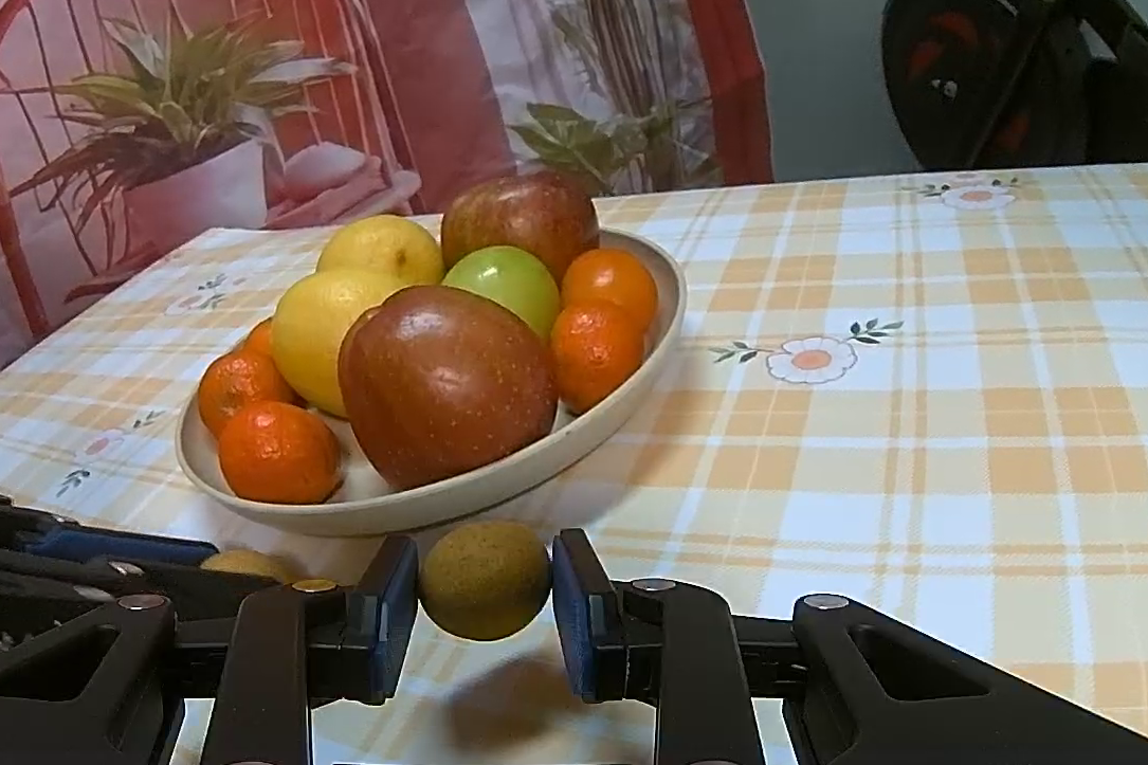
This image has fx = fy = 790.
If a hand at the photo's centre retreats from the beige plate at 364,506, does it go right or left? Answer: right
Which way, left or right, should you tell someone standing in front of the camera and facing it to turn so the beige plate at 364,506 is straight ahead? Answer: right
